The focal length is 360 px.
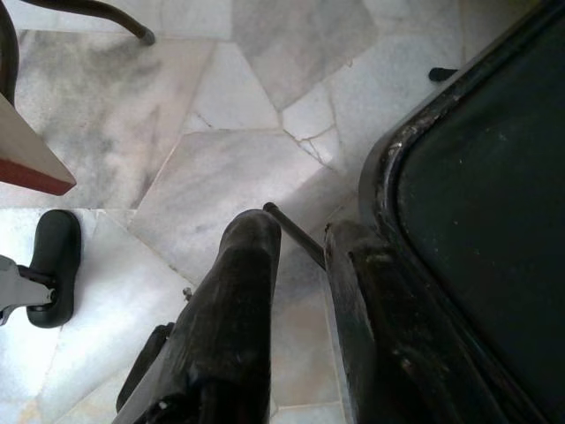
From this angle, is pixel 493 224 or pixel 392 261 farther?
pixel 493 224

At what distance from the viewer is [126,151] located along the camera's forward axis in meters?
0.630

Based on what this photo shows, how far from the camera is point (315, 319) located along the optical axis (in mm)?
646

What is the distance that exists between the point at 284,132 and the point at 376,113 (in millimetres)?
177

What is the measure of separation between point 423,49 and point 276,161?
354 millimetres

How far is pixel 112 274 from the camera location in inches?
24.40

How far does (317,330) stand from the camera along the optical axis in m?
0.645

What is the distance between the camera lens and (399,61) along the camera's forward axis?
0.672m

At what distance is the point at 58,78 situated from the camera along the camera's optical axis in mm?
625

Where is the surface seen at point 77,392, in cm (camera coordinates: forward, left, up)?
(60.4, 35.0, -30.9)

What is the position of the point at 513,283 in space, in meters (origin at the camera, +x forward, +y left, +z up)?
(0.247, -0.161, -0.051)

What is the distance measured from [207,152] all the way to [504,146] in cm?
48.9

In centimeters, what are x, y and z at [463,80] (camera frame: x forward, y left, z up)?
(26.3, -13.4, 9.6)

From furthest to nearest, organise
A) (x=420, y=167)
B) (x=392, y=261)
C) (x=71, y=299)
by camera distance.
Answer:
(x=71, y=299) → (x=420, y=167) → (x=392, y=261)

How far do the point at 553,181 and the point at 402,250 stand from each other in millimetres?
125

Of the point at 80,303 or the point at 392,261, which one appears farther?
the point at 80,303

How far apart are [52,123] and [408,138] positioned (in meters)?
0.623

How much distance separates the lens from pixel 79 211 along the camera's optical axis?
62.0 cm

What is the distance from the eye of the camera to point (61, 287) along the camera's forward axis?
0.580 metres

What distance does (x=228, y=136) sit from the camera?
2.113 ft

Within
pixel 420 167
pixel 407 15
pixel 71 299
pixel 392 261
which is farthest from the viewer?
pixel 407 15

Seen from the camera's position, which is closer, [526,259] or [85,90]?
[526,259]

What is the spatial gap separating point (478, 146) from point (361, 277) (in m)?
0.230
